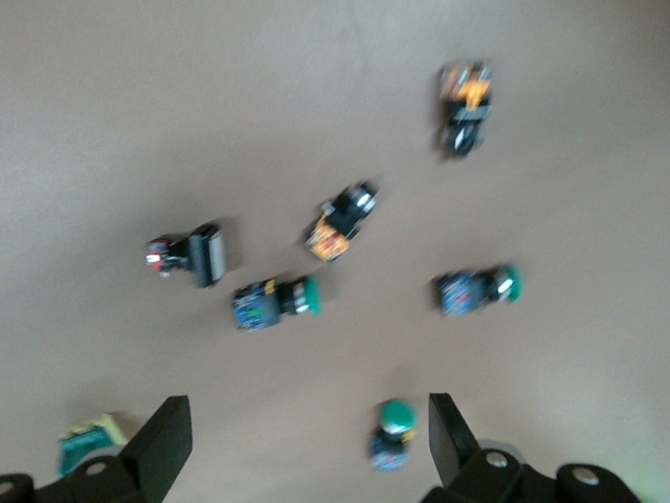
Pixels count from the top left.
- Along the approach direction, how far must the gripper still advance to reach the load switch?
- Roughly 22cm.
